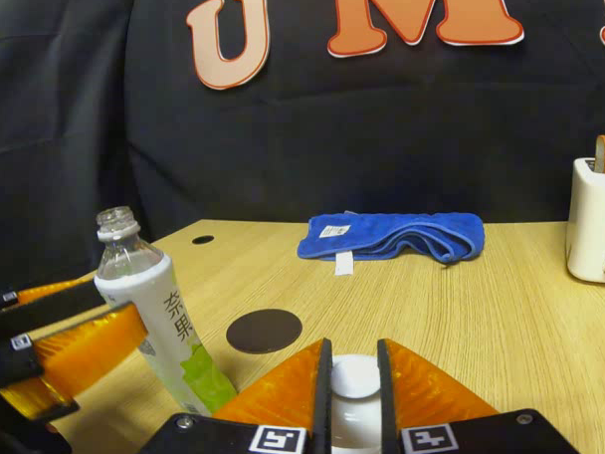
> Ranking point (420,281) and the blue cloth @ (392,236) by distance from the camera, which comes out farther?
the blue cloth @ (392,236)
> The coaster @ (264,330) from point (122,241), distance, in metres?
0.219 m
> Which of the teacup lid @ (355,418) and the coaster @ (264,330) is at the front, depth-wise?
the teacup lid
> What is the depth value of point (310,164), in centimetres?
61.2 cm
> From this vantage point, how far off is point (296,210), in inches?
26.8 in
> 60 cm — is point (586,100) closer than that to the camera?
yes
